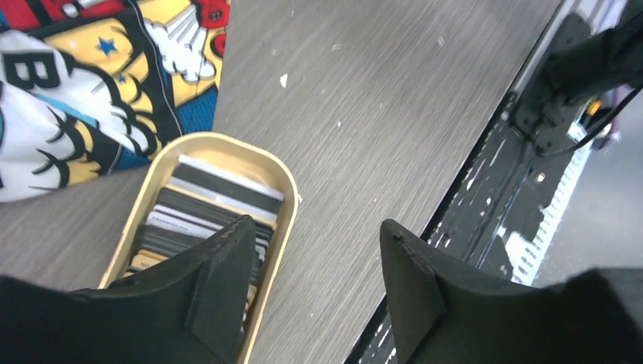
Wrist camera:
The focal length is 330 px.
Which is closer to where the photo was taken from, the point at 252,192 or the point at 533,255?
The point at 252,192
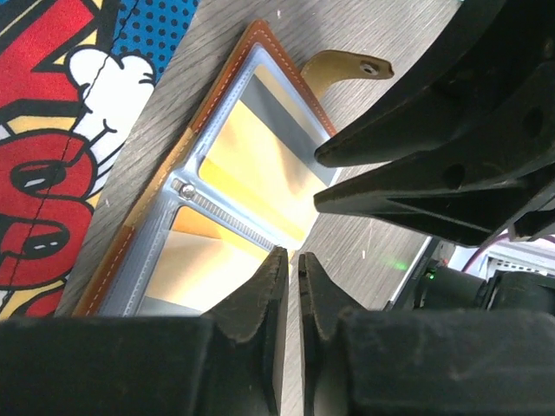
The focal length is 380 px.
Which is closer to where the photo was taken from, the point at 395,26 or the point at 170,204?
The point at 170,204
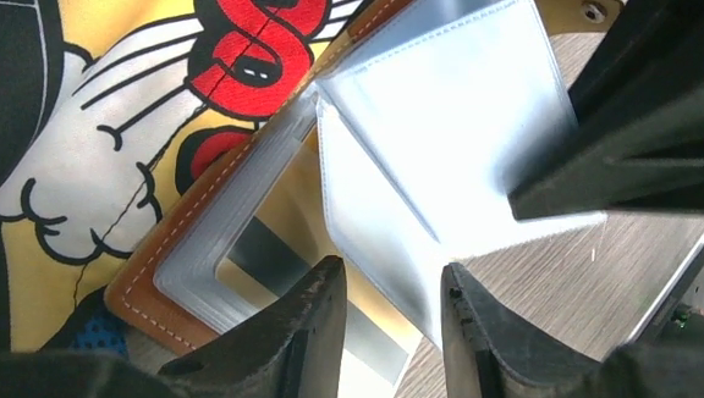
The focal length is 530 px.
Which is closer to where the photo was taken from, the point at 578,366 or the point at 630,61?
The point at 578,366
